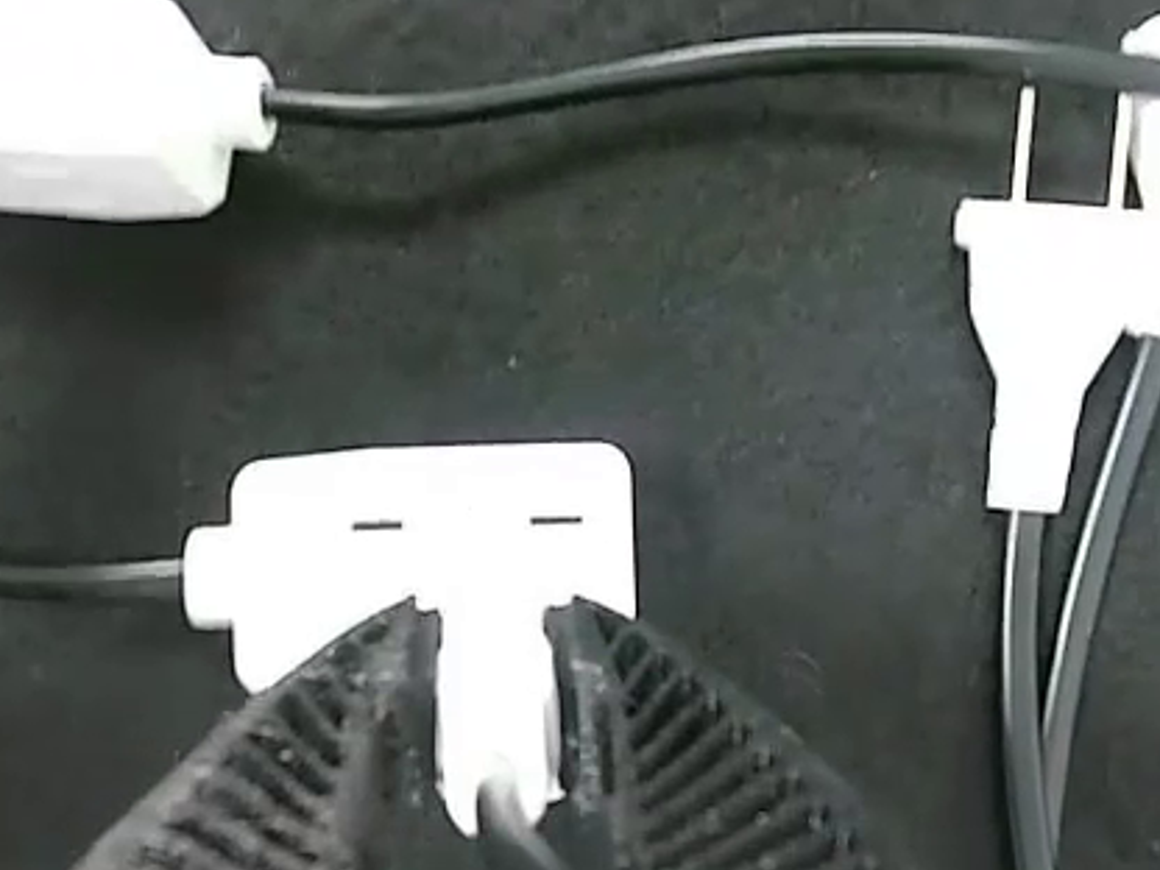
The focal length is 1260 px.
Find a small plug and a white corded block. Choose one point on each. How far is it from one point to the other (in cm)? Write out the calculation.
Small plug: at (1052, 266), depth ≈ 15.6 cm
White corded block: at (4, 90), depth ≈ 14.4 cm
Offset in the image plane ≈ 12.5 cm
Depth offset = 15.6 - 14.4 = 1.2 cm
Total distance = √(offset in the image plane² + depth offset²) = √(12.5² + 1.2²) = 12.6 cm
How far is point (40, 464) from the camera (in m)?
0.17
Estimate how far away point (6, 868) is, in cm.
17.0
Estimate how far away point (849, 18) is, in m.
0.17
